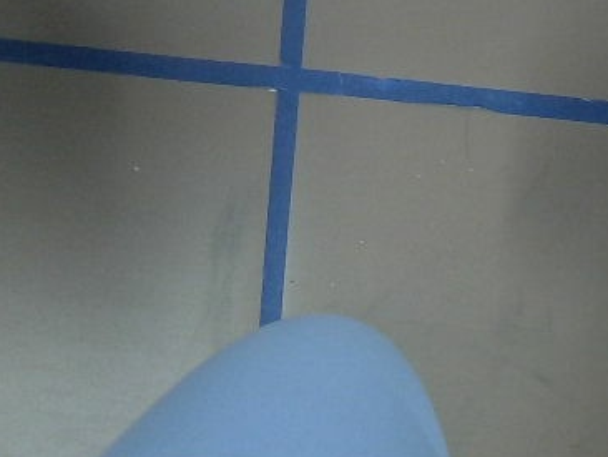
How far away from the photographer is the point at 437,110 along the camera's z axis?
0.337 meters

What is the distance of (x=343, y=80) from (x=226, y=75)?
0.051 m

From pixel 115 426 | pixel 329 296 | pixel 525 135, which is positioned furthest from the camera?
pixel 115 426

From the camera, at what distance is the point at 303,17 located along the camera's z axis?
340 mm

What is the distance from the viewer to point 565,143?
0.330m

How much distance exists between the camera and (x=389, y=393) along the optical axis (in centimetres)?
19.0

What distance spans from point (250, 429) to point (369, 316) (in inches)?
8.97

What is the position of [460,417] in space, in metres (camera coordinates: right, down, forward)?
(0.074, 0.089, 0.355)

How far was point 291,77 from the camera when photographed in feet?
1.130

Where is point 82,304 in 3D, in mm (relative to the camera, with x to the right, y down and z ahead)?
(-103, 36, 375)

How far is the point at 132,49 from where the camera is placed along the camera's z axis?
1.160 ft

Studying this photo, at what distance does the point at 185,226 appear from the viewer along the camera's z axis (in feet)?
1.187

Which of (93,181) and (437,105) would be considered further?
(93,181)

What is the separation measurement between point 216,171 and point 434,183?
0.098 metres

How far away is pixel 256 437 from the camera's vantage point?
12.7 centimetres

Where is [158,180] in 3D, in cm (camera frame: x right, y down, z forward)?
(-6.5, -2.1, 36.0)

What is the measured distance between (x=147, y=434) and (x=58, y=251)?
247 millimetres

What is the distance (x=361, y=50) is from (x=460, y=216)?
84 mm

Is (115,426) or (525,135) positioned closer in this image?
(525,135)

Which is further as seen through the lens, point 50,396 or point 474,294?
point 50,396

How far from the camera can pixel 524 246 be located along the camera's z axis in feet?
1.113

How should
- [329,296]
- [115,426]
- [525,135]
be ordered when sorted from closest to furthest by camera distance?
[525,135]
[329,296]
[115,426]

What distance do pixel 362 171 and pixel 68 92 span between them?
0.134 metres
